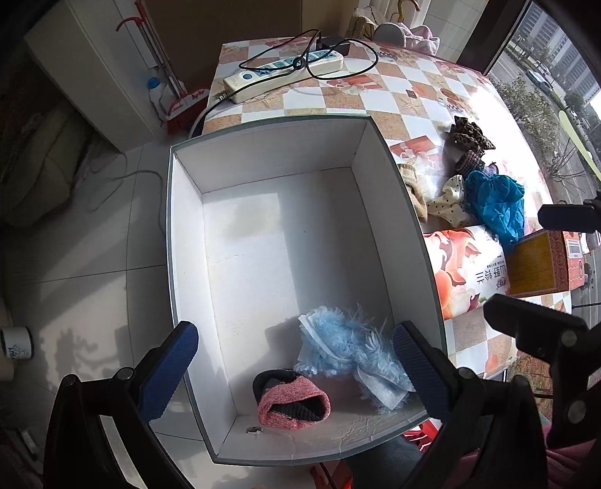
The camera sees the white box at (187,241) at a depth of 20.4 cm.
Looking through the camera, the surface at (451,399) is about 5.2 cm away.
Of the pair the surface at (246,417) and the surface at (298,186), the one farther out is the surface at (298,186).
